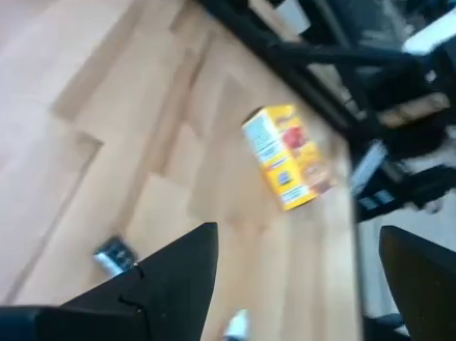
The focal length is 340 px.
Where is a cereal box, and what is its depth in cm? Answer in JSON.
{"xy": [293, 165], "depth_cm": 38.6}
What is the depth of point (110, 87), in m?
0.293
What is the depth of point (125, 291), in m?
0.063
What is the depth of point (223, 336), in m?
0.272
